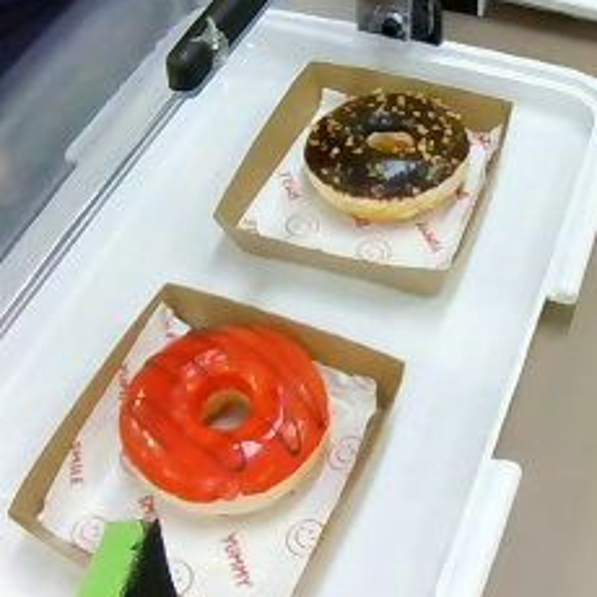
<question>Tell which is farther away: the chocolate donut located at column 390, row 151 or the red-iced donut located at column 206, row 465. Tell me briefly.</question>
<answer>Farther: the chocolate donut</answer>
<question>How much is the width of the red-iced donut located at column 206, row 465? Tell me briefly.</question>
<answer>I'd estimate 9.3 centimetres.</answer>
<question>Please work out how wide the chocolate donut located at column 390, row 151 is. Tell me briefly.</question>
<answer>That'd be about 9.4 centimetres.</answer>
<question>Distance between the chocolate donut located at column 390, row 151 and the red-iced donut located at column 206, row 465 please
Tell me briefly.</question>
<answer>The distance is about 22.1 centimetres.</answer>
